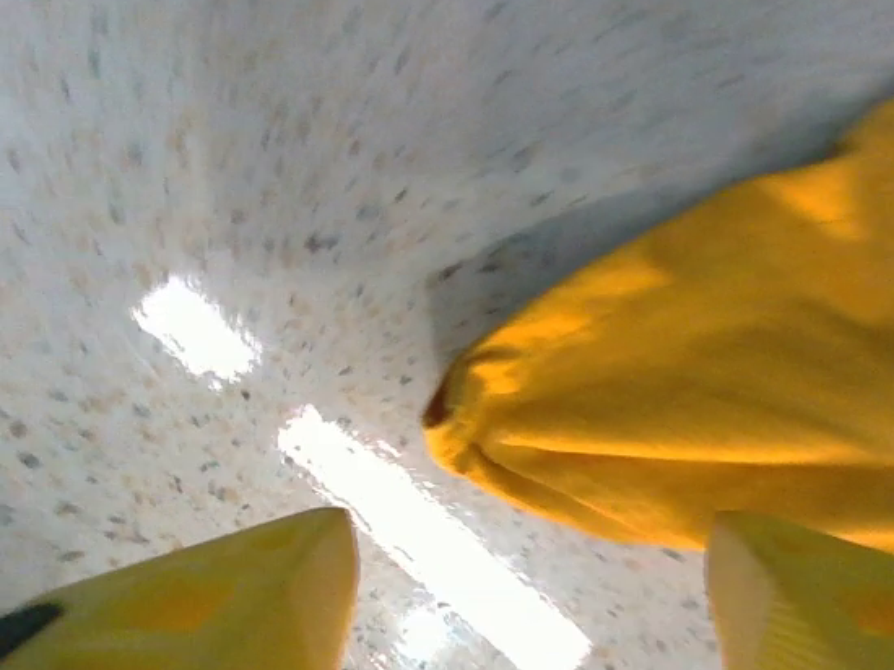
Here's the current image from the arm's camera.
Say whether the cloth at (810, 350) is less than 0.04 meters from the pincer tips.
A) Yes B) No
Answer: B) No
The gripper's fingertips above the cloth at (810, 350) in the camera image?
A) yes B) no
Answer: B) no
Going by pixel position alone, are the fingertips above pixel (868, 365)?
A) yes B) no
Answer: B) no
